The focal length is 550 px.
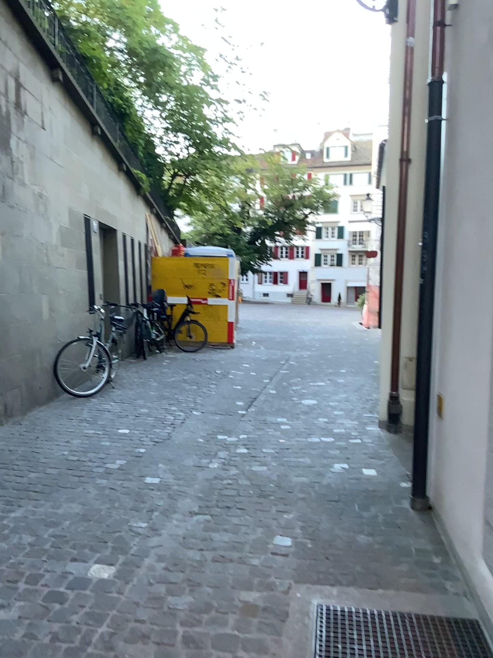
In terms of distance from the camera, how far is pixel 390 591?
7.86 ft

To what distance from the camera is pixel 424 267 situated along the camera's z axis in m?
3.22

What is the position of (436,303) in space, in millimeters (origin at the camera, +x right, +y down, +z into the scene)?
(1085, -105, 3107)

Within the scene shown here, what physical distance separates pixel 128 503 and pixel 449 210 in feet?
8.22

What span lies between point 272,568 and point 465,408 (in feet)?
3.86

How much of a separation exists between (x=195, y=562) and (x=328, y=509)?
1.00 meters

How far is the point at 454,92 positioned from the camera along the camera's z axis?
2863mm

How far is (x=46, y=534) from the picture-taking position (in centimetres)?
285

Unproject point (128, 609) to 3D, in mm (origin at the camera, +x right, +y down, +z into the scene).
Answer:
(-477, 1168, 2227)

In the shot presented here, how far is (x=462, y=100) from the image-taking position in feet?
8.91

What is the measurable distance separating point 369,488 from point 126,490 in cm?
160

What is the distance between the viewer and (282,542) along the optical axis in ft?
9.36

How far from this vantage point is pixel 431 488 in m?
3.23

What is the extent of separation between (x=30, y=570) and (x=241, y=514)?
1.19 meters

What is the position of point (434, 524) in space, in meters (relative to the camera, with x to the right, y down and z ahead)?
(1.05, 1.13, 3.05)

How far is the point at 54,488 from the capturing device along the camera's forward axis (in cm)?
349

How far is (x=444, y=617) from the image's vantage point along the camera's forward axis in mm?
2227
